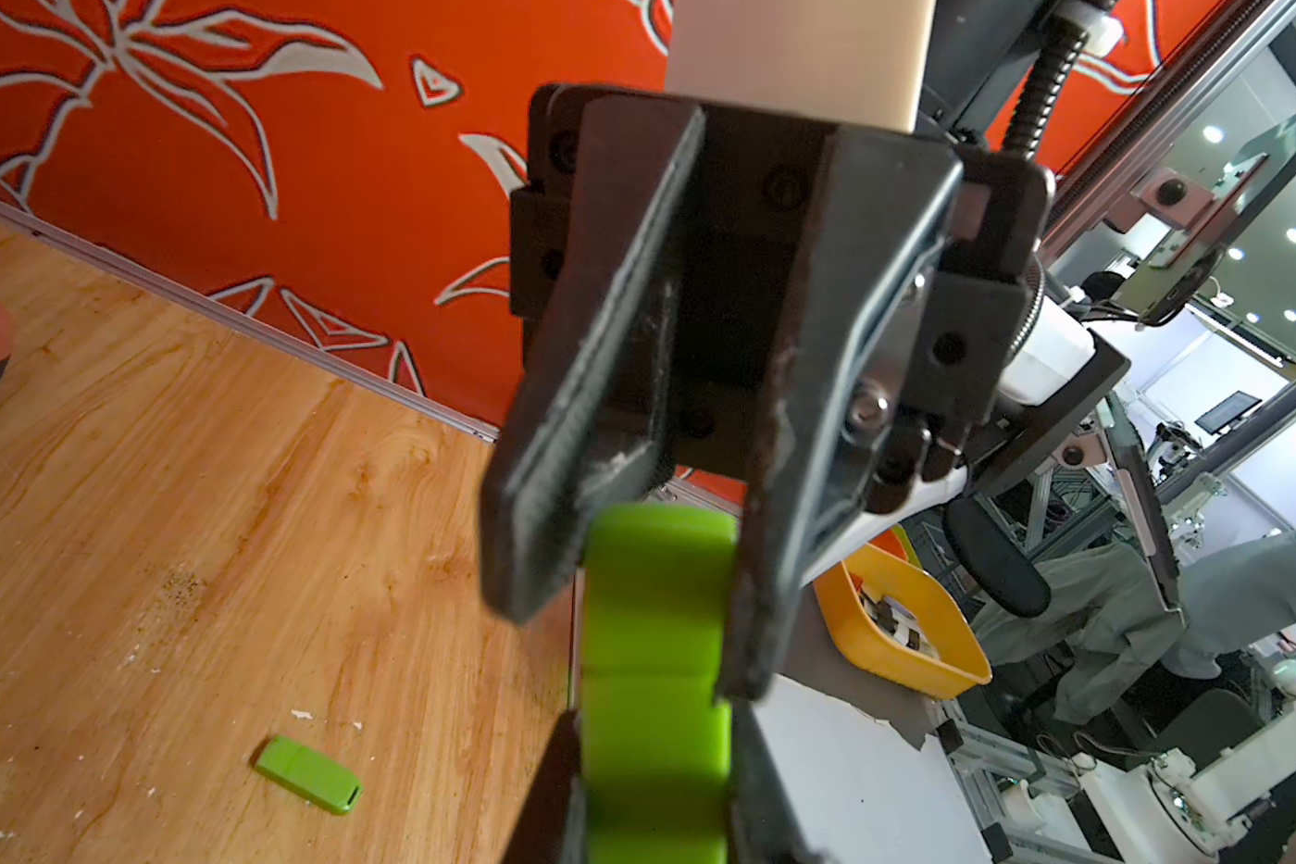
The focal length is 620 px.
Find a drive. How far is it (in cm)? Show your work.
Pixel: (656, 717)
Edges: (579, 729), (730, 733)
Apparent span = sqrt((730 - 579)^2 + (733 - 729)^2) = 151 px
Actual span: about 1.9 cm
Distance from the camera = focal length * actual span / apparent span = 620 * 1.9 / 151 = 7.8 cm
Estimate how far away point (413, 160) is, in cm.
57.7
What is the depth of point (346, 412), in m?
0.56
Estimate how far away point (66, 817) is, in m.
0.29
